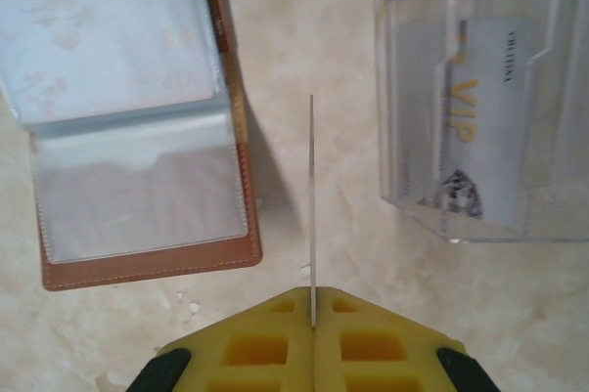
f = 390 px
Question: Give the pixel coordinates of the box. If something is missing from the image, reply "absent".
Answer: (587, 118)

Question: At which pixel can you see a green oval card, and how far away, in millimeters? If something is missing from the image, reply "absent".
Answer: absent

